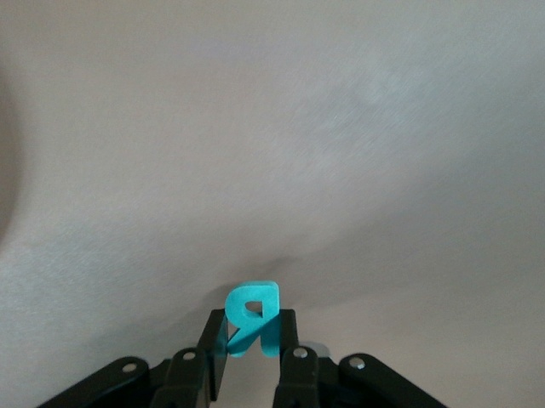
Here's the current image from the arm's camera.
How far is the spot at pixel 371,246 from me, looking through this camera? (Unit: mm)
188

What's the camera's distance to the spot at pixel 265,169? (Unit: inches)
7.2

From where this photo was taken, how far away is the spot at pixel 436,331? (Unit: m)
0.191

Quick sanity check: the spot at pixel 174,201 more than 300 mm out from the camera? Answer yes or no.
no

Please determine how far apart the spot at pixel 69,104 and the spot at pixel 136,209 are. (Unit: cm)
6.7

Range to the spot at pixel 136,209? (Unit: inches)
7.0

